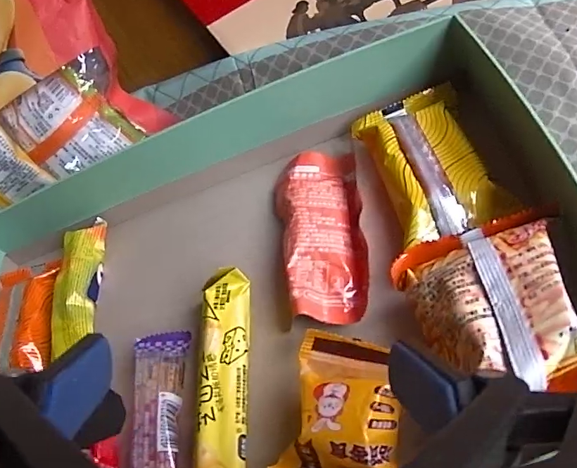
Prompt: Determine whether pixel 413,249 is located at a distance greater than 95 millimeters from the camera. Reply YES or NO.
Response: YES

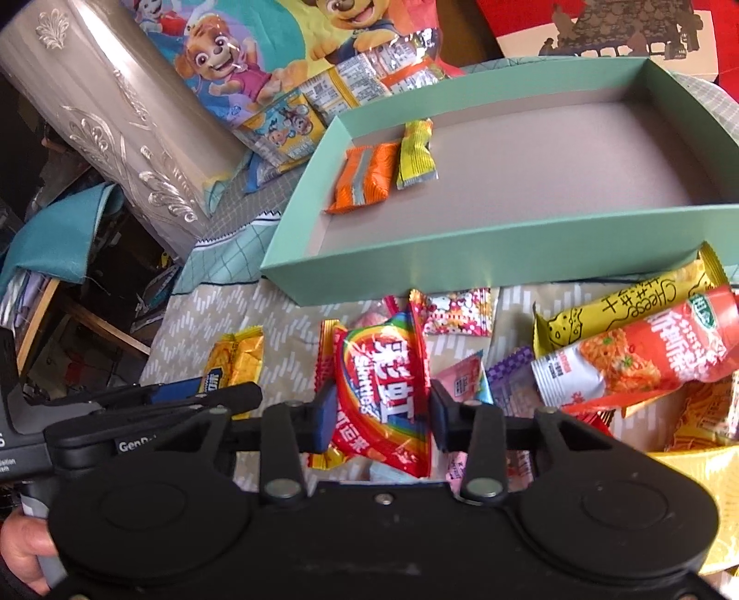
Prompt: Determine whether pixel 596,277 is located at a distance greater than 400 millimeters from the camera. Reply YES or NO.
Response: NO

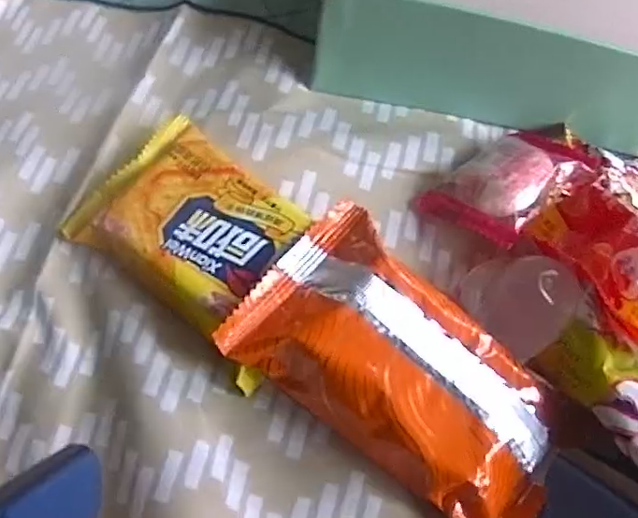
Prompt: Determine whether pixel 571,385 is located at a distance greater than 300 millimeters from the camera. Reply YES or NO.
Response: NO

